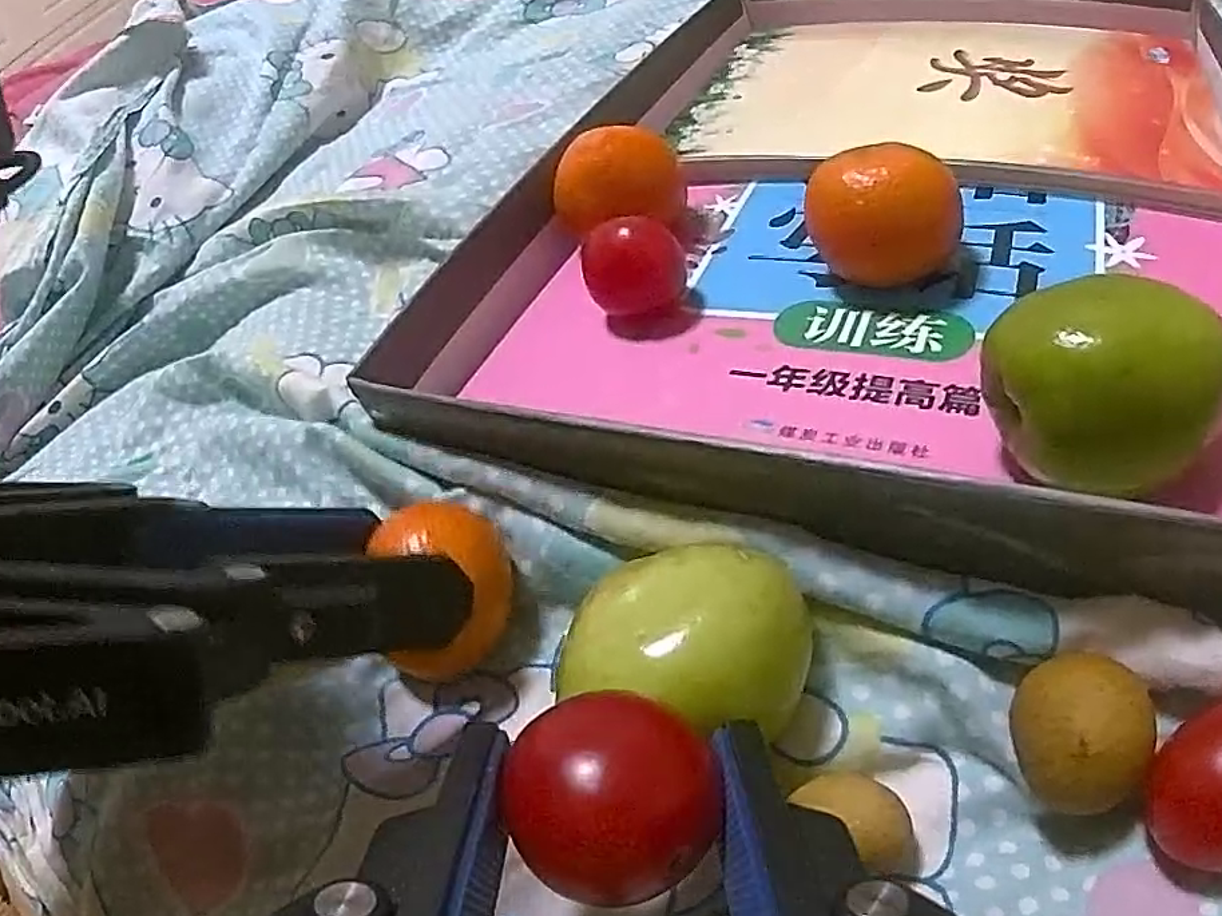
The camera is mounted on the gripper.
For this image, determine the depth of the glossy red cherry tomato at [611, 798].
(1) 0.9 inches (2) 3.9 inches (3) 1.9 inches
(2)

the glossy red cherry tomato at [611, 798], width
(1) 1.2 inches (2) 2.5 inches (3) 0.5 inches (4) 0.3 inches
(1)

